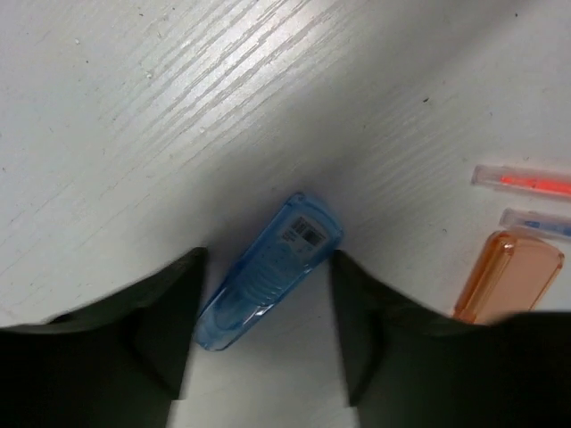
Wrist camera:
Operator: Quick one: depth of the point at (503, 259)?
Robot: 13.7 cm.
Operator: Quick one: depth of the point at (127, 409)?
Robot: 7.7 cm.
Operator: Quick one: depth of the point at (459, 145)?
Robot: 13.3 cm.
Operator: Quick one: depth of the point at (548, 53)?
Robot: 12.1 cm.
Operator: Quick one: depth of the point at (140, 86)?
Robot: 13.1 cm.
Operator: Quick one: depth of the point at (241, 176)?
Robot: 14.0 cm.
